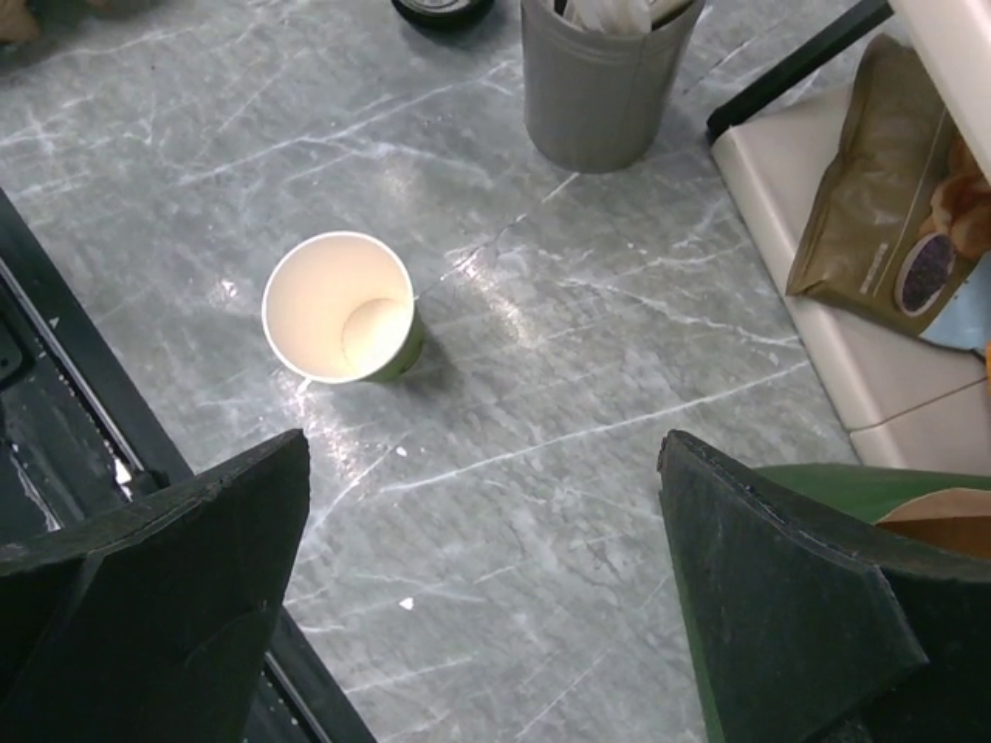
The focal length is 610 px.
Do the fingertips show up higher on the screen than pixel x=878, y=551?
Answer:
Yes.
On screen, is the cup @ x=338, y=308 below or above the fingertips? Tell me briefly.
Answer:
The cup @ x=338, y=308 appears above the fingertips in the image.
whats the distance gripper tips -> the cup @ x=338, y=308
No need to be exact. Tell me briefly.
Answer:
Something like 312 mm.
